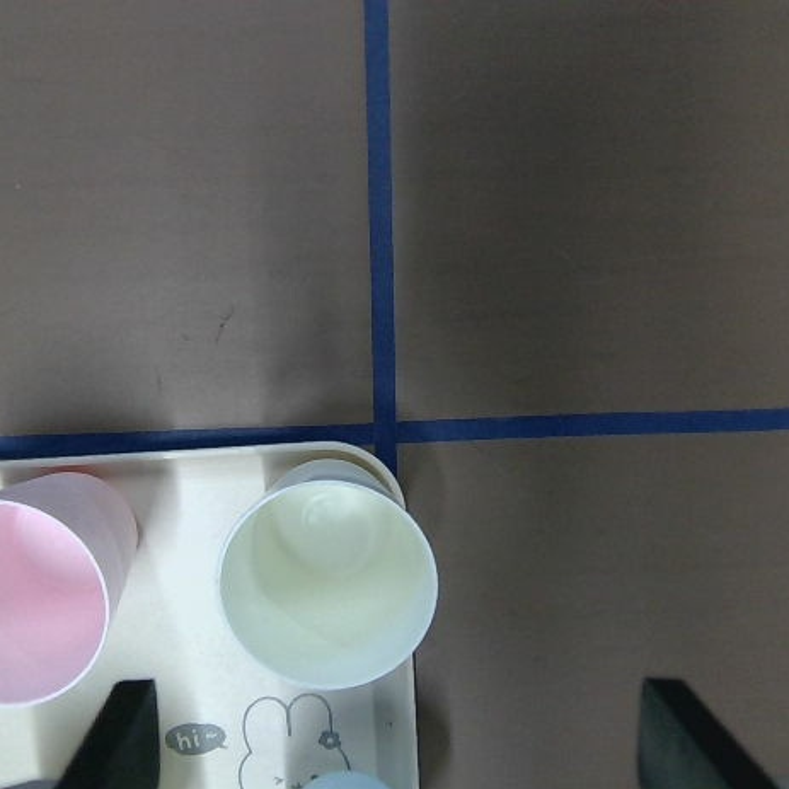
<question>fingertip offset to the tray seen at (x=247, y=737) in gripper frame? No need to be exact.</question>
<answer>6 cm to the left, then 12 cm down, then 20 cm forward</answer>
